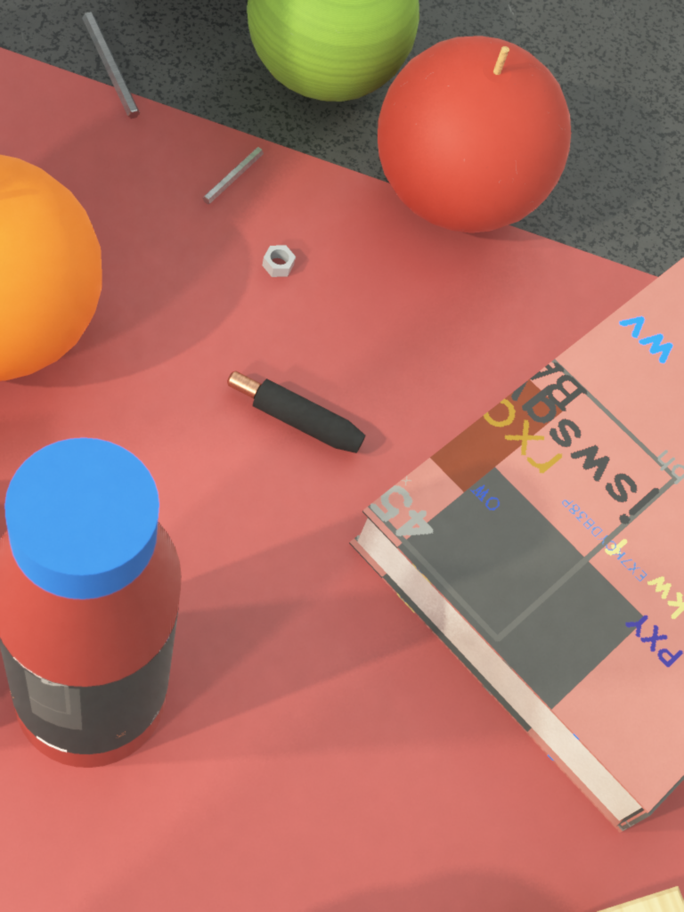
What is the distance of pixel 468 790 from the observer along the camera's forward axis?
369 mm

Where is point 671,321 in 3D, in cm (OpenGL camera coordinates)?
(11.1, 4.5, -42.9)

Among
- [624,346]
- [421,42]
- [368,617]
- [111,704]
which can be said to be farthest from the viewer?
[421,42]

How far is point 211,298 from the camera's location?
1.419 feet

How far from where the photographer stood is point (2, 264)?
356 millimetres

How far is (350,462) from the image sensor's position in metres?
0.41

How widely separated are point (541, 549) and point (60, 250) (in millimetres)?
166

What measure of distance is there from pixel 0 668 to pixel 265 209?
186mm

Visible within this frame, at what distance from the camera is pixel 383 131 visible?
0.43 m

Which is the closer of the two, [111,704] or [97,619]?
[97,619]

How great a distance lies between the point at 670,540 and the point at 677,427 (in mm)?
41

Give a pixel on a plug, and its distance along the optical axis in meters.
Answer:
(299, 412), 0.407 meters

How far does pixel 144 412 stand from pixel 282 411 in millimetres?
44

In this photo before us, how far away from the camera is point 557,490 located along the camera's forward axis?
392 mm

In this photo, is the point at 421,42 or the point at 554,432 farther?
the point at 421,42

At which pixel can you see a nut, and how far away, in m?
(279, 254), 0.443 m

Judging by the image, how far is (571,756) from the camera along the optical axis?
37.1cm

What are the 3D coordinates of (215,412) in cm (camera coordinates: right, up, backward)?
(-4.1, 1.4, -41.3)

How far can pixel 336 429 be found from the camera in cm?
40.6
